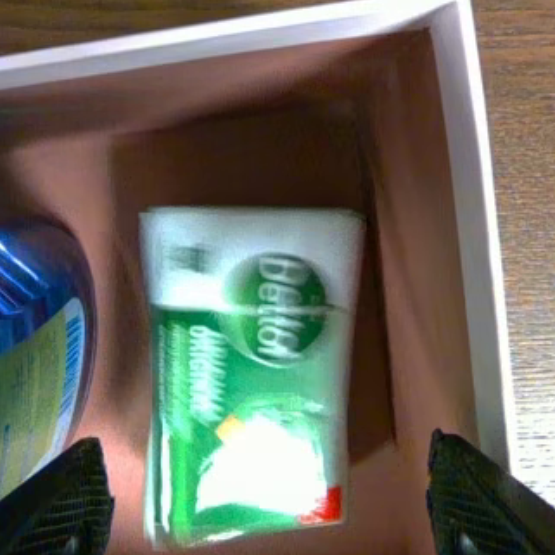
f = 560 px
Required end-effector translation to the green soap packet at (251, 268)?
0.5 cm to the left, then 0.9 cm up, then 5.8 cm forward

